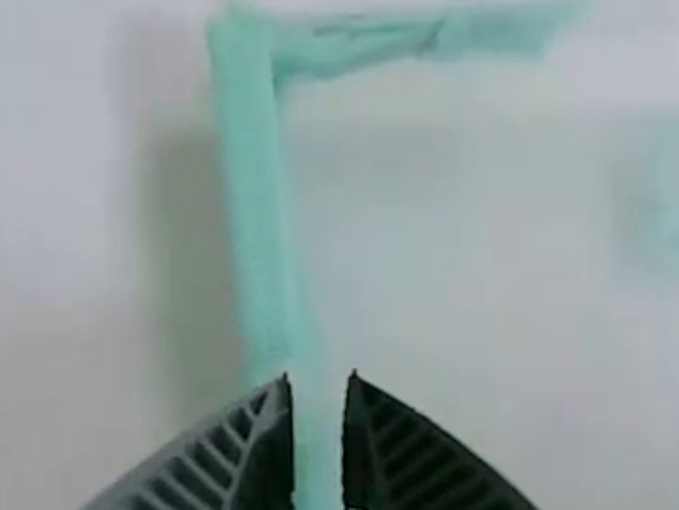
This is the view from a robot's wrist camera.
Find the distance between the surface at (234, 116) and the camera. 16.8 centimeters.
Where along the depth axis is the surface at (428, 174), counting from the camera? 17.0 centimeters.
Distance of the surface at (476, 43) from the lens? 17.3 centimeters.
Estimate the distance from the camera to the surface at (650, 479). 16.4 centimeters.
How far away from the viewer does the surface at (0, 10) sit? 17.0 centimeters.
How far away from the viewer does the surface at (194, 73) sit? 16.9 centimeters.
Distance from camera to the surface at (588, 172): does it exceed 30 centimeters? (Y/N) N.
The surface at (194, 73) is how far from the surface at (0, 10)? 4.1 centimeters.
